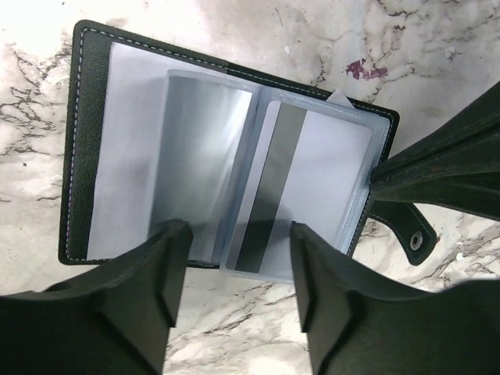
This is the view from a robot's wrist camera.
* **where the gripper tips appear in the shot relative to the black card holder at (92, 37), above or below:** below
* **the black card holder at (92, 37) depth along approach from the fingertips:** 4 cm
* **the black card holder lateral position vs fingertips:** left by 6 cm
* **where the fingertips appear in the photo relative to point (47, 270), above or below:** above
